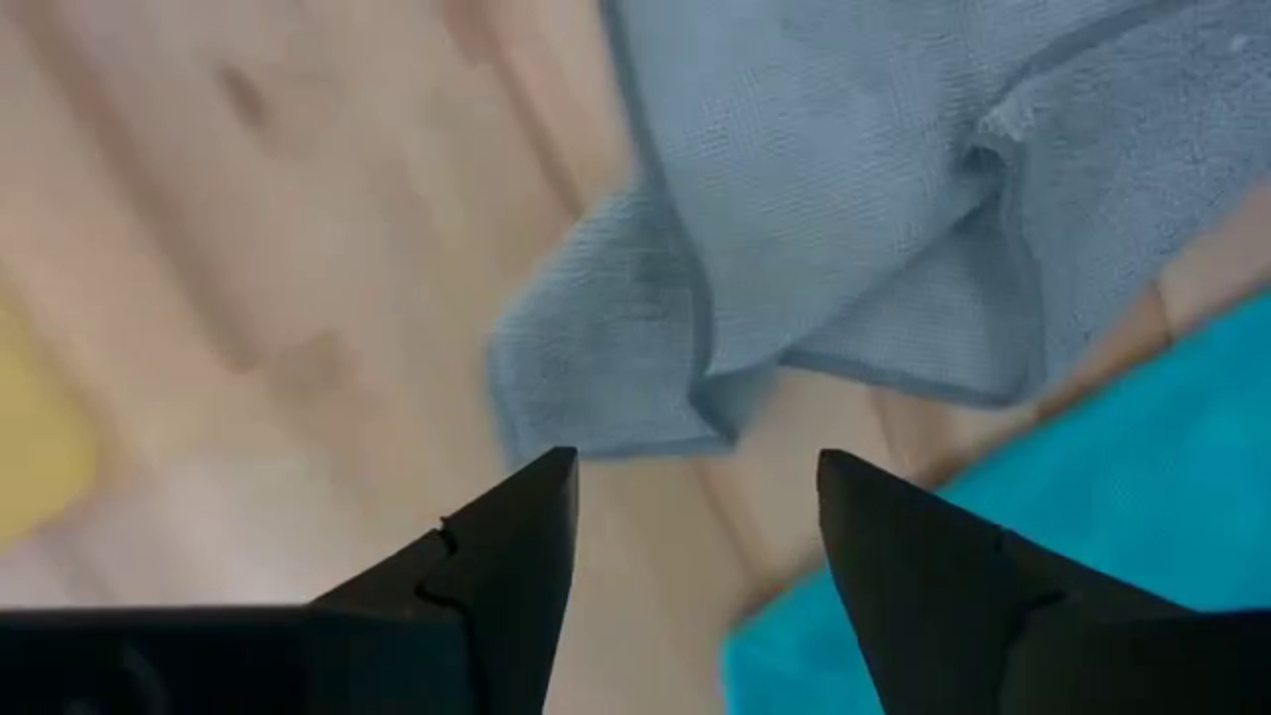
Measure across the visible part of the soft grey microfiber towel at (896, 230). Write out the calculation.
Real size ≈ 16.7 cm
Opposite edges: (576, 230), (1202, 230)
Size in the image = 1202 - 576 = 626 px
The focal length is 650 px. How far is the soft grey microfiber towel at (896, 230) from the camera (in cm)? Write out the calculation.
Depth = focal length × real size / size in the image = 650 × 16.7 / 626 = 17.3 cm
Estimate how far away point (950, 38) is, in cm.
16.0
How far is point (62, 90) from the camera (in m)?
0.178
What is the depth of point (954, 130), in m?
0.158
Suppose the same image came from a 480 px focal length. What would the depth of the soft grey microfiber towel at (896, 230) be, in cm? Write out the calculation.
Depth = focal length × real size / size in the image = 480 × 16.7 / 626 = 12.8 cm
